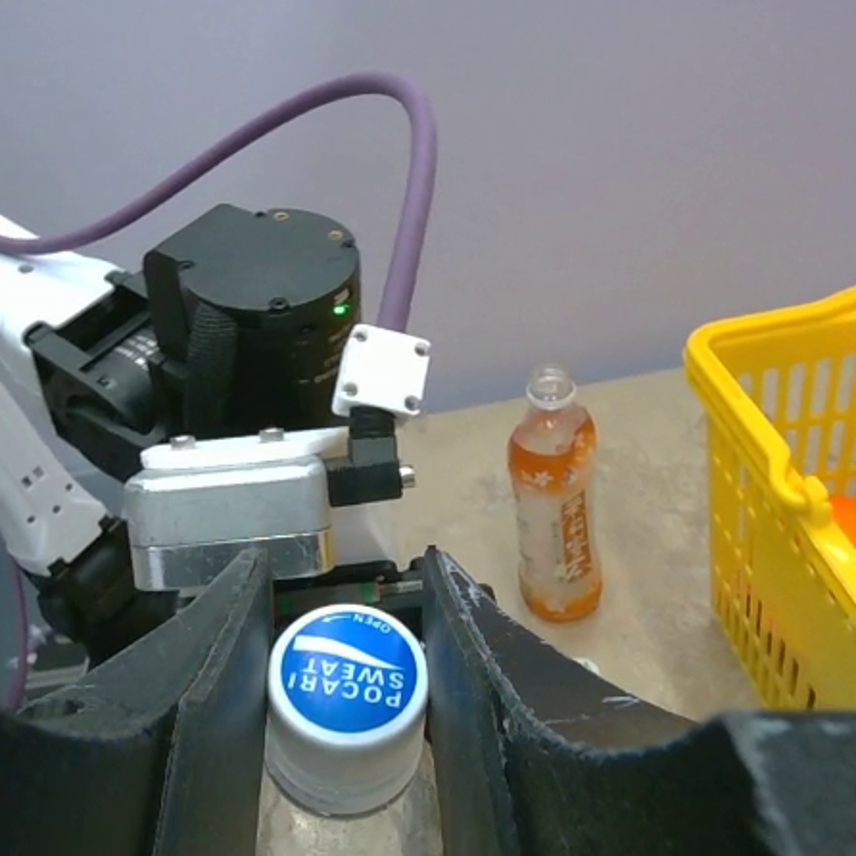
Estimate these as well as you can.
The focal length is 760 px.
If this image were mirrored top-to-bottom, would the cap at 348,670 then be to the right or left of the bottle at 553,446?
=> left
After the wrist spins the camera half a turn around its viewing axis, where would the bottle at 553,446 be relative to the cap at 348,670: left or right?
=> left
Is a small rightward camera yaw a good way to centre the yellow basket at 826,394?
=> yes
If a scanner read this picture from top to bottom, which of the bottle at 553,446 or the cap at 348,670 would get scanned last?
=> the cap
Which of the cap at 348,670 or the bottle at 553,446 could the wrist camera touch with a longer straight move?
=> the bottle
